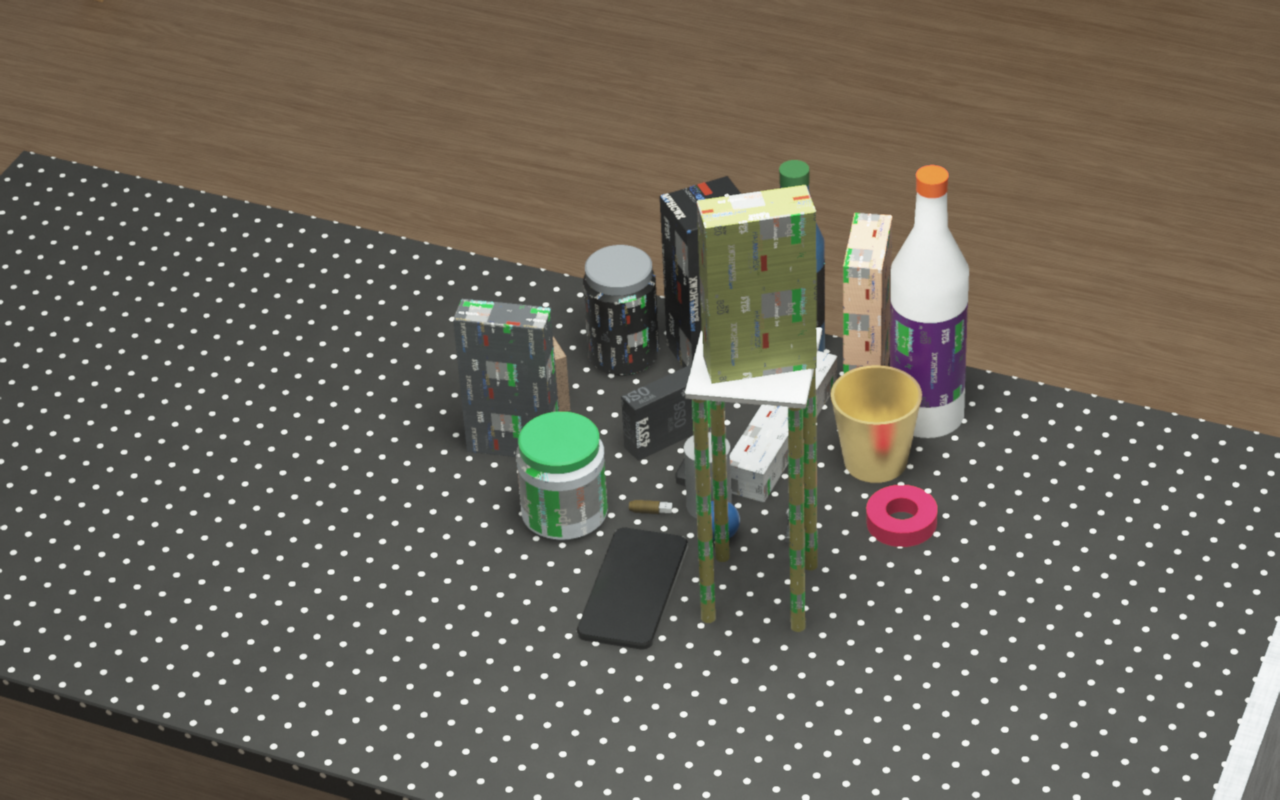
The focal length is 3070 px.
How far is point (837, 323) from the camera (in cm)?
443.5
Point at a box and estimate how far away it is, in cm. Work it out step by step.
Location: (758, 284)
Endpoints: (700, 286), (815, 282)
Span in pixels = sqrt((815 - 700)**2 + (286 - 282)**2) = 115 px
Actual span ~ 10.3 cm
Distance = focal length * actual span / span in pixels = 3070 * 10.3 / 115 = 275.0 cm
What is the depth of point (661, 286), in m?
4.518
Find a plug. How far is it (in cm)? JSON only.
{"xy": [650, 507], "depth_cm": 301.9}
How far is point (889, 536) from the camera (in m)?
2.970
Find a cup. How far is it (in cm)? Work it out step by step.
Location: (876, 420)
Endpoints: (870, 366), (892, 478)
Span in pixels = sqrt((892 - 870)**2 + (478 - 366)**2) = 114 px
Actual span ~ 11.3 cm
Distance = focal length * actual span / span in pixels = 3070 * 11.3 / 114 = 304.3 cm
